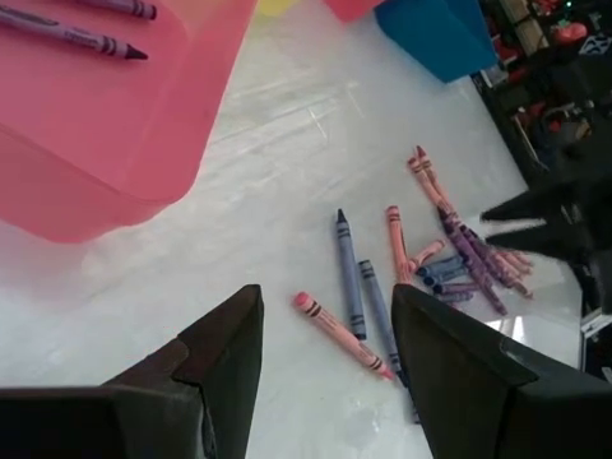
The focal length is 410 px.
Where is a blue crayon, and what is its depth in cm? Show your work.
Pixel: (343, 230)
Edges: (340, 209), (359, 338)
Size in the image = sqrt((359 - 340)^2 + (338 - 209)^2) = 130 px
Actual size: about 9.2 cm
Distance from the camera = focal length * actual size / size in the image = 410 * 9.2 / 130 = 29.0 cm
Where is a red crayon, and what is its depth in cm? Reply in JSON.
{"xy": [306, 304], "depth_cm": 24.3}
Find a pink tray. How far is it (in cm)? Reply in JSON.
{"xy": [51, 131], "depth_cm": 17.6}
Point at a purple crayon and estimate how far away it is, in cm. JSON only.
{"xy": [23, 19], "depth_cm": 17.7}
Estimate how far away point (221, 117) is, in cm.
25.7
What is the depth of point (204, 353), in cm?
6.8
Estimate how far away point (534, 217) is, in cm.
41.8
